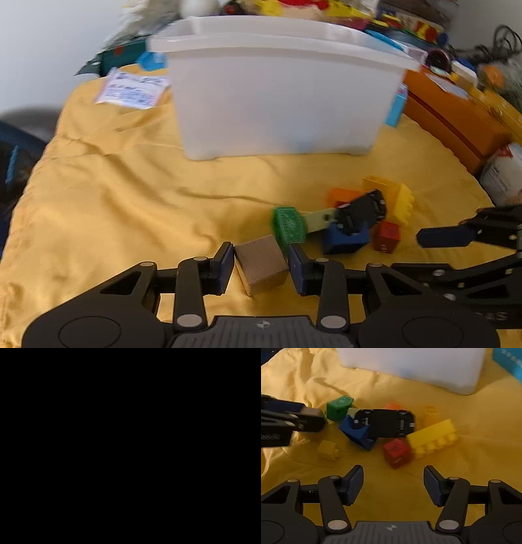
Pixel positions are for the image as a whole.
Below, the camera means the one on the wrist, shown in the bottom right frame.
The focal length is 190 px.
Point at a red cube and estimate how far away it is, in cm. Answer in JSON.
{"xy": [397, 451], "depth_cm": 18.1}
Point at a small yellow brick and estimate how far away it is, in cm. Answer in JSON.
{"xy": [327, 449], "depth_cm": 19.5}
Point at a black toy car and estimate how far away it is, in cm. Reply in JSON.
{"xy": [384, 422], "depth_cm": 19.6}
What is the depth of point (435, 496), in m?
0.10
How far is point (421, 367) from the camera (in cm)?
25.1
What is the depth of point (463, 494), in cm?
7.8
